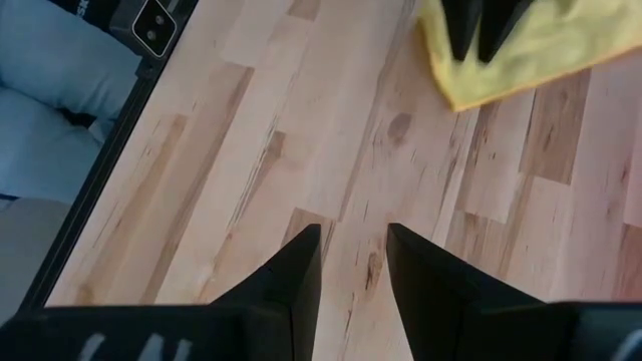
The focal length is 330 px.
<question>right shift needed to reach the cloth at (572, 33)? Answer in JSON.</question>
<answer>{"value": true}</answer>
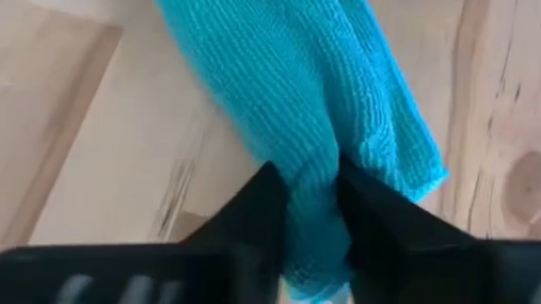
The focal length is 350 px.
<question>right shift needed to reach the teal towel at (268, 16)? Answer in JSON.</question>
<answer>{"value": false}</answer>
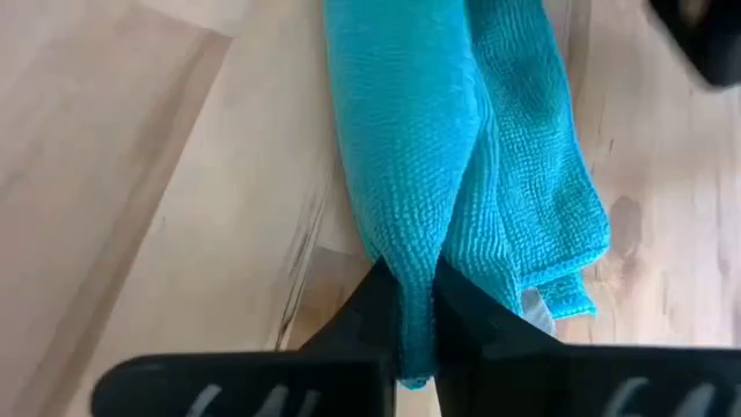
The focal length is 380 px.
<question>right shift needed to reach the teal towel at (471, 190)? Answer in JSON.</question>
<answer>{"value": true}</answer>
